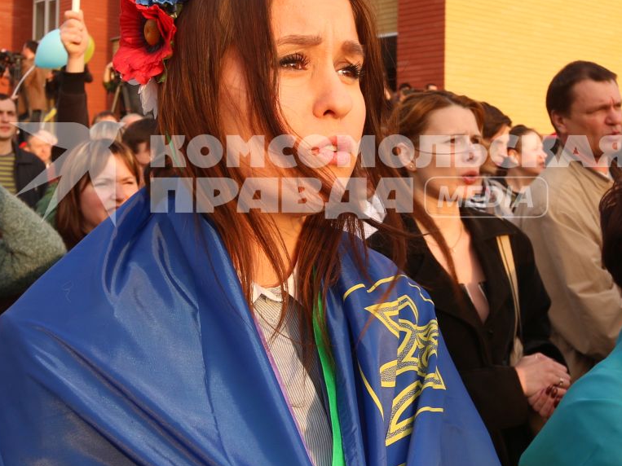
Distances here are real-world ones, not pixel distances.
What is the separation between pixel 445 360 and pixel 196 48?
705 mm

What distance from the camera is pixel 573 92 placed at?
4.51 meters

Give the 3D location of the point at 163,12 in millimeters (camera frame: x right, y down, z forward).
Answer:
(-265, -397, 1653)

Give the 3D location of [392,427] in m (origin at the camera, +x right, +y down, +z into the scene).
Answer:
(0.13, 0.31, 1.53)

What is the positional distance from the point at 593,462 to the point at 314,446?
32.0 inches

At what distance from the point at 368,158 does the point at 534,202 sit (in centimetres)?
268

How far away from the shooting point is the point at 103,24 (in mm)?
19037

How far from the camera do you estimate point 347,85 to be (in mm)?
1575

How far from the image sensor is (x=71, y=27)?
14.9 feet

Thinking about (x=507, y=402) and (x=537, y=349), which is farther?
(x=537, y=349)

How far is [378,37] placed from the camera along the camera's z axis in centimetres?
183

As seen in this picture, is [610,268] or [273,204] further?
[610,268]

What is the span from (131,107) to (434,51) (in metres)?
7.28

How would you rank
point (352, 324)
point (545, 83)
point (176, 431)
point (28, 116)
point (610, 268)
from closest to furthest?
1. point (176, 431)
2. point (352, 324)
3. point (610, 268)
4. point (28, 116)
5. point (545, 83)

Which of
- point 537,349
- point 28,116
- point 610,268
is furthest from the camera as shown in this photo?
point 28,116

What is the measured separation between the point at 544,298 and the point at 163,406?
2.36 meters

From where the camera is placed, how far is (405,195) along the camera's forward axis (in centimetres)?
279

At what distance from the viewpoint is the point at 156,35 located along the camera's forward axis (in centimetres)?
169

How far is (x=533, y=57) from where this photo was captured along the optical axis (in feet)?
45.6

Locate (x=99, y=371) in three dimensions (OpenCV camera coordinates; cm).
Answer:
(-31, 20, 137)

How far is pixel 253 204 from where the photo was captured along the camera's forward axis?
61.0 inches

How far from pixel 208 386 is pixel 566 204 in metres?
3.00

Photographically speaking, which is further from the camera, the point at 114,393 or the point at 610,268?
the point at 610,268
